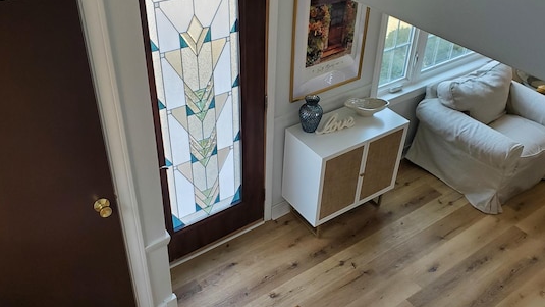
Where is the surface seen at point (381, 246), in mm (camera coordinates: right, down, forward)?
(723, 615, 3480)

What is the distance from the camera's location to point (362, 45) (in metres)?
3.29

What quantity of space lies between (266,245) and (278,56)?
1.26m

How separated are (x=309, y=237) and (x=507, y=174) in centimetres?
143

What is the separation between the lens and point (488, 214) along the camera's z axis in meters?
3.75

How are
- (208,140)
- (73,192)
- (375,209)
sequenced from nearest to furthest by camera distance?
(73,192) < (208,140) < (375,209)

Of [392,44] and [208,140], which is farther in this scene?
[392,44]

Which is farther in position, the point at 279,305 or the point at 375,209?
the point at 375,209

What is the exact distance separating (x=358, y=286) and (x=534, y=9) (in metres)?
2.88

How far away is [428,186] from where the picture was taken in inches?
157

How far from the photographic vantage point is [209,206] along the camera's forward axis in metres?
3.23

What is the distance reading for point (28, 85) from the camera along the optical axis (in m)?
1.76

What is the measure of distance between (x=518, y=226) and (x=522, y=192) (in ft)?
1.24

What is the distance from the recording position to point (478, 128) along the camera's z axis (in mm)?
3641

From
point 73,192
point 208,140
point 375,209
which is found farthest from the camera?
point 375,209

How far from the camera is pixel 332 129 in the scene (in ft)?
10.6

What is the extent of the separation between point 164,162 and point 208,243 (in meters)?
0.80

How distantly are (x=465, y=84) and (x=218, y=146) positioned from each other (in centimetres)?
193

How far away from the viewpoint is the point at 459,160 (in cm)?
380

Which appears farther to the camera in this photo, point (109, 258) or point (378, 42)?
point (378, 42)

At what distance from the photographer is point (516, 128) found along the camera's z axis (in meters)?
3.88

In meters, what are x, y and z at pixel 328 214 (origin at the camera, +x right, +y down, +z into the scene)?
(0.36, 0.40, 3.39)

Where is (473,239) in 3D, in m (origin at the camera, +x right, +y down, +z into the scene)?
(1.36, 0.58, 3.56)
